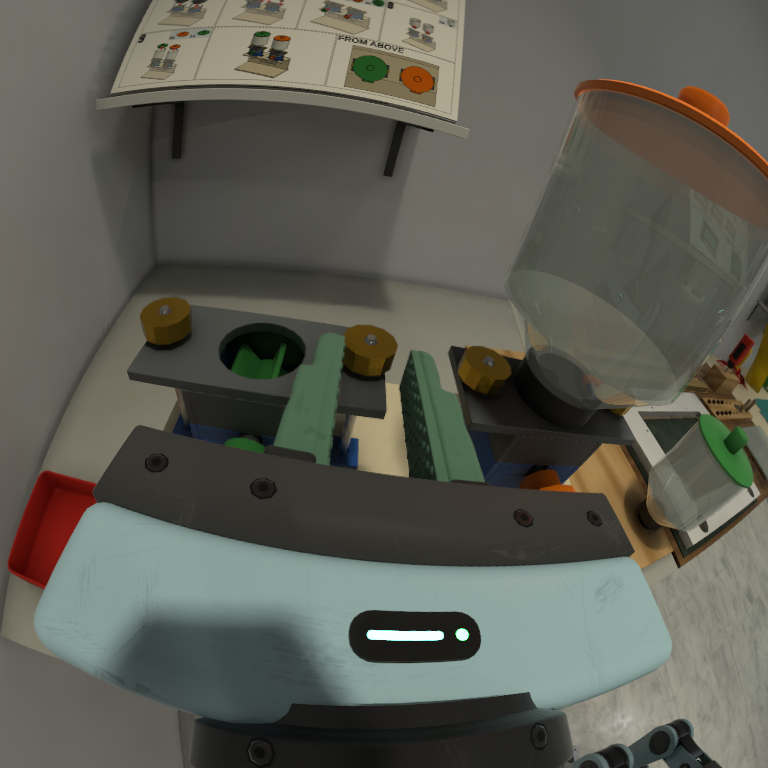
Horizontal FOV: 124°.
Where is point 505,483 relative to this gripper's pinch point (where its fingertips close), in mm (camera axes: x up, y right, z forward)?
(-69, 78, 48)

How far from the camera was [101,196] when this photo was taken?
0.330 metres

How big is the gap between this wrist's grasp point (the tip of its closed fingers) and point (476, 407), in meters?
0.055

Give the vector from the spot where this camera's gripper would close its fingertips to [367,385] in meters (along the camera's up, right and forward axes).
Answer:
(-0.010, -0.003, 0.008)

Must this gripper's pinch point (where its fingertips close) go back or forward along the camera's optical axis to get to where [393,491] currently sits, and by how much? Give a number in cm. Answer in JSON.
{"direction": "back", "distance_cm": 8.8}

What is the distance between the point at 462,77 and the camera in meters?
0.437

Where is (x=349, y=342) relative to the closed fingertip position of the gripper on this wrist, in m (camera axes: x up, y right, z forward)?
(0.009, -0.011, 0.005)

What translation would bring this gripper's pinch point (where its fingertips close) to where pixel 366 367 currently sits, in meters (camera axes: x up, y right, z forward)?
(-0.002, -0.003, 0.003)

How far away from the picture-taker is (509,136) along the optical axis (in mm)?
523

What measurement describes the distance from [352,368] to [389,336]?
0.081 feet

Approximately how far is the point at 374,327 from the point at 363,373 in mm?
26

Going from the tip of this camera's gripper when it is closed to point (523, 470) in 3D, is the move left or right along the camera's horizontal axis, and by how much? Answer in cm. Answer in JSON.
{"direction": "right", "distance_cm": 8.6}

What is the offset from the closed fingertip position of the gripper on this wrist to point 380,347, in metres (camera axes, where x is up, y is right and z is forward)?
(0.007, 0.003, 0.007)

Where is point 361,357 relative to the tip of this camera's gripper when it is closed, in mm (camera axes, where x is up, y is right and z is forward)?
(2, -5, 0)

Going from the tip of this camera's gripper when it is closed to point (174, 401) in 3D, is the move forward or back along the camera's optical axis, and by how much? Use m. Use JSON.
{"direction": "forward", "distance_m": 0.217}

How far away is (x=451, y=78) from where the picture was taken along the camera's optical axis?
1.045ft

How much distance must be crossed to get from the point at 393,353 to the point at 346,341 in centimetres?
2.2

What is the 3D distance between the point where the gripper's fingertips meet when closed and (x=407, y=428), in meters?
0.038

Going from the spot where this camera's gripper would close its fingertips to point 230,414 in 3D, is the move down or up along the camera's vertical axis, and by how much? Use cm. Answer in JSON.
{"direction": "down", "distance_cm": 2.3}

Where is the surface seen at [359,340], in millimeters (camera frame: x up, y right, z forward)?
(20, -11, 160)
